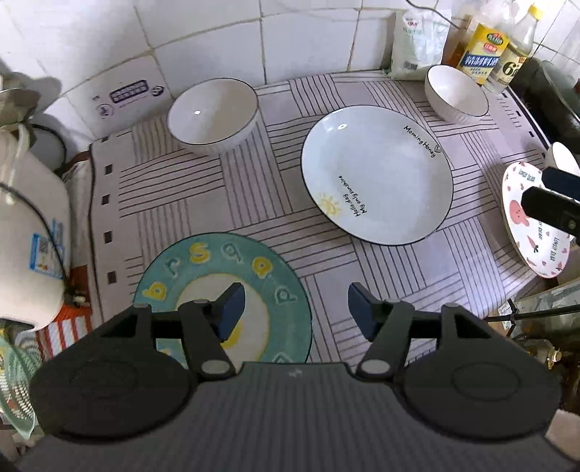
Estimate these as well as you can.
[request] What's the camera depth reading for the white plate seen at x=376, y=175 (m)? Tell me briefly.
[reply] I'd say 0.316 meters.
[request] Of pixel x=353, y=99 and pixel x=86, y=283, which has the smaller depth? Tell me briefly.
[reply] Pixel x=86, y=283 is closer.
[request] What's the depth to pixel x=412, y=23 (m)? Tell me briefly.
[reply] Its depth is about 0.284 meters.
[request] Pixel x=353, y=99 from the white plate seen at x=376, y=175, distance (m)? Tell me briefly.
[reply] I get 0.142 meters.
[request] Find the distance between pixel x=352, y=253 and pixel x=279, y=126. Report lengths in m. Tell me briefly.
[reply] My estimate is 0.196 meters.
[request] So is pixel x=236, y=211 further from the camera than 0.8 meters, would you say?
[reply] Nope.
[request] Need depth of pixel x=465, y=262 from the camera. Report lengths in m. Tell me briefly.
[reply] Estimated at 0.299 meters.
